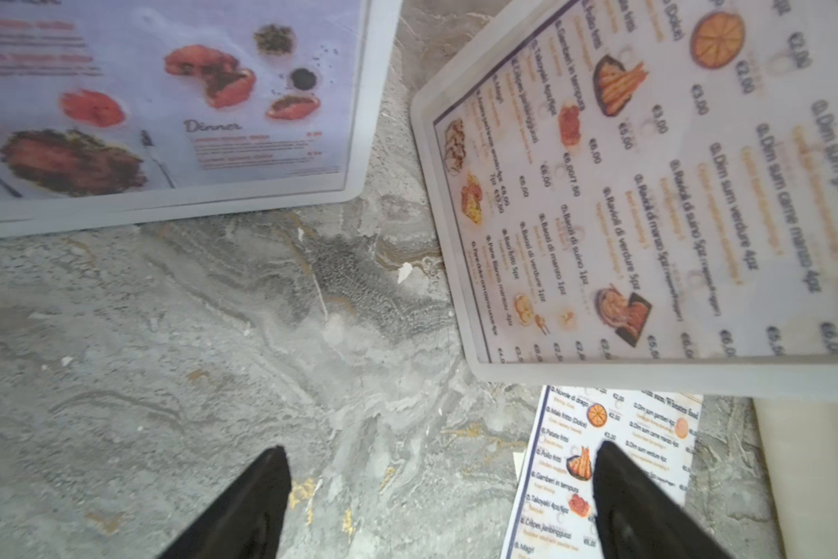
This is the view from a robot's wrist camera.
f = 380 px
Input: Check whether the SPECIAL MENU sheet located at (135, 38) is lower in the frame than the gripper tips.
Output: no
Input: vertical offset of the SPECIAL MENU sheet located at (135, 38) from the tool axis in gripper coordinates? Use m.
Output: up: 0.088 m
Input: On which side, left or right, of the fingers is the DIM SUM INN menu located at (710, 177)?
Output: right
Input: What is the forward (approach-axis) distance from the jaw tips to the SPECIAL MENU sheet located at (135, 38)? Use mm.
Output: 61 mm
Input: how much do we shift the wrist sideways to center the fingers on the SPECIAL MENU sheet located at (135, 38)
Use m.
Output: left: 0.088 m
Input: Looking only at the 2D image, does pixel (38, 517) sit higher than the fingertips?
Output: no
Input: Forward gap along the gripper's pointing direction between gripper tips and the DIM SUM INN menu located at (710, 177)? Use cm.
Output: 5.5 cm
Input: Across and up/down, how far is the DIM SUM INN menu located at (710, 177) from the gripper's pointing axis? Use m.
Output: right: 0.087 m and up: 0.051 m
